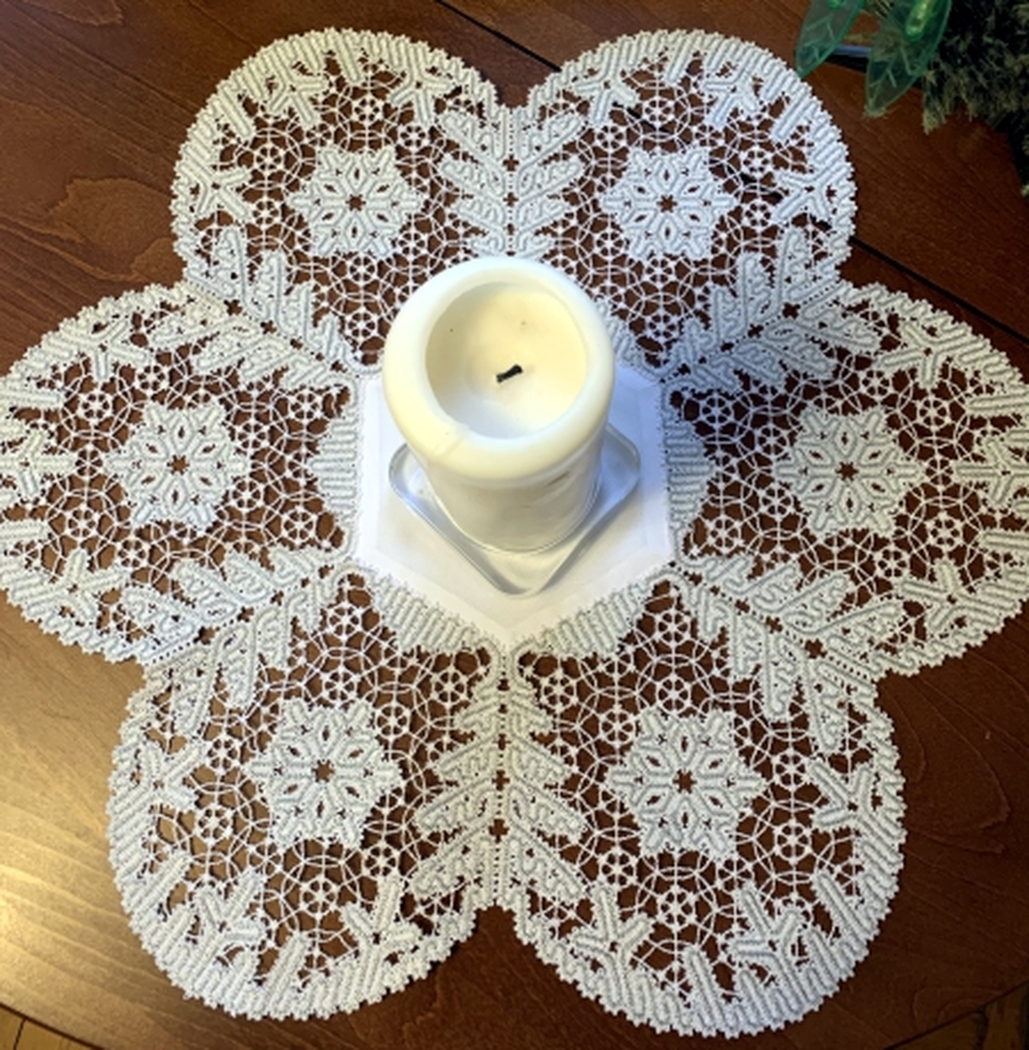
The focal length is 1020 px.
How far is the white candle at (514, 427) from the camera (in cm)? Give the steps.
Edge pixels: (503, 256), (501, 550)
True span ≈ 13.6 cm
Span in pixels = √((503 − 501)² + (550 − 256)²) = 294 px
Depth = focal length × true span / span in pixels = 1020 × 13.6 / 294 = 47.2 cm
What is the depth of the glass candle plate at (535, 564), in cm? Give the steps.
Edge pixels: (388, 477), (640, 477)
True span ≈ 14.8 cm
Span in pixels = 640 − 388 = 252 px
Depth = focal length × true span / span in pixels = 1020 × 14.8 / 252 = 59.9 cm
